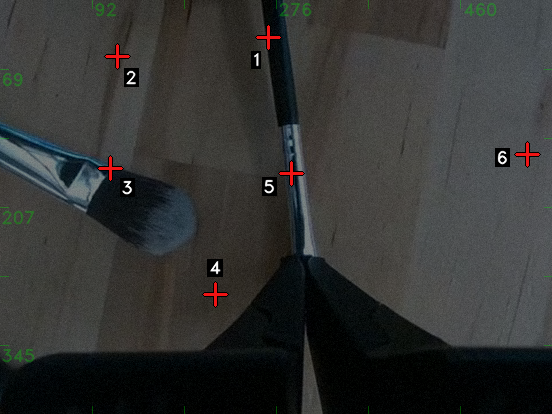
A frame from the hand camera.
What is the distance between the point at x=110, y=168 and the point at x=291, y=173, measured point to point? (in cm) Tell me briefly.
Roughly 5.2 cm.
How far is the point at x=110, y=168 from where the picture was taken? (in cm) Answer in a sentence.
The camera is 10.8 cm from the point at x=110, y=168.
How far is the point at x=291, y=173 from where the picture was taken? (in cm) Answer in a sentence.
It's about 10.7 cm away.
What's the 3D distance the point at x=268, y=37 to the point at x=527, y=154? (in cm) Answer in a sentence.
It's about 8.6 cm.
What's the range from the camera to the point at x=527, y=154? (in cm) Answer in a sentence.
The camera is 11.4 cm from the point at x=527, y=154.
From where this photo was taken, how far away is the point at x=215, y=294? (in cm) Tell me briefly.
11.1 cm, roughly.
